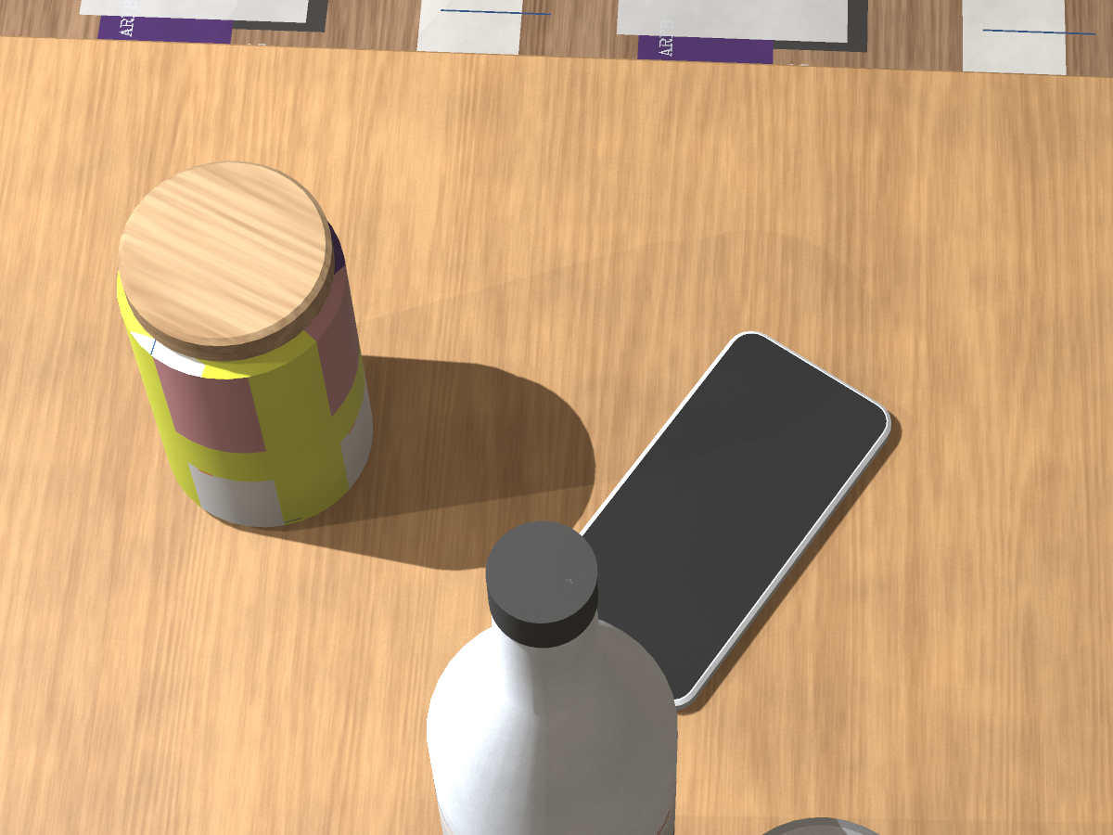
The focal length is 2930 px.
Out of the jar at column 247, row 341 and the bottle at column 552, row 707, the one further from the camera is the jar.
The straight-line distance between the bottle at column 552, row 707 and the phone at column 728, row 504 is 30 cm.
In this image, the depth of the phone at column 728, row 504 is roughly 111 cm.
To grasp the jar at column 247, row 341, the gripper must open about 8 cm.
